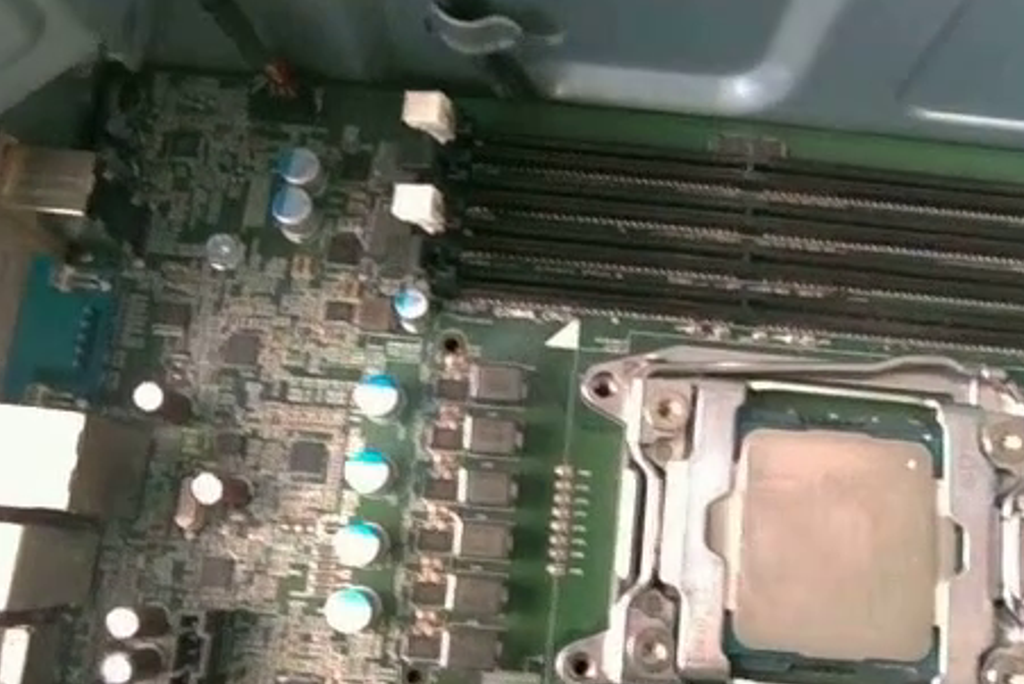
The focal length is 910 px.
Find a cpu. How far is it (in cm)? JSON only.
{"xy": [836, 548], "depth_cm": 17.3}
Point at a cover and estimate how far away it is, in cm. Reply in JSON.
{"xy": [698, 528], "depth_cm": 17.4}
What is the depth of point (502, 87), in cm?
19.7
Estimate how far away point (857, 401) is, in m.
0.186
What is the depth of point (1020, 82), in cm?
18.0
